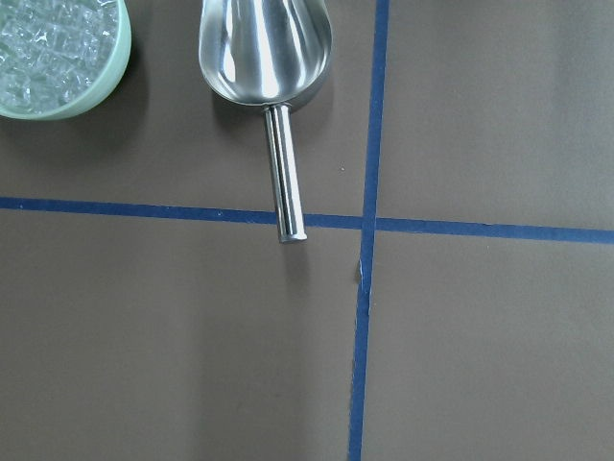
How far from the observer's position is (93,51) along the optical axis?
327mm

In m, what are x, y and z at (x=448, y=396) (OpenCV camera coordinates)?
(0.106, 0.127, 0.336)

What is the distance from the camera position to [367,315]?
0.34 m

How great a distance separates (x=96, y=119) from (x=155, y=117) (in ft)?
0.17

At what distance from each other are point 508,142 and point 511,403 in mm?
197

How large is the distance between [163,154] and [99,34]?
3.81 inches

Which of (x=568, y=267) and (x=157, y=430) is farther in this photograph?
(x=157, y=430)

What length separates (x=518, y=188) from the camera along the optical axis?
33.5cm

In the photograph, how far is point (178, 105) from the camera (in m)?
0.36

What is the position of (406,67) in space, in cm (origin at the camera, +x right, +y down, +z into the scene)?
(7.6, -12.5, 34.4)

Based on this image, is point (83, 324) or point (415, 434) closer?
point (415, 434)

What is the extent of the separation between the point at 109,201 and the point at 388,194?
0.23 m

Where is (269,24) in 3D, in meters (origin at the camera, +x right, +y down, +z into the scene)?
(-0.029, -0.153, 0.332)

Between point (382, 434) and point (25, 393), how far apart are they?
0.961ft

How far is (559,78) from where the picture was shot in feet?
1.10

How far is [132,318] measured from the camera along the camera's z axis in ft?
1.18

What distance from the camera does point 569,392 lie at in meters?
0.33

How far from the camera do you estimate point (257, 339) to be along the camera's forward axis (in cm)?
35.0

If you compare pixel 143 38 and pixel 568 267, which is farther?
pixel 143 38

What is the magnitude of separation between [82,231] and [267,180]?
0.523 feet

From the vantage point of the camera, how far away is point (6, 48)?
0.33 metres
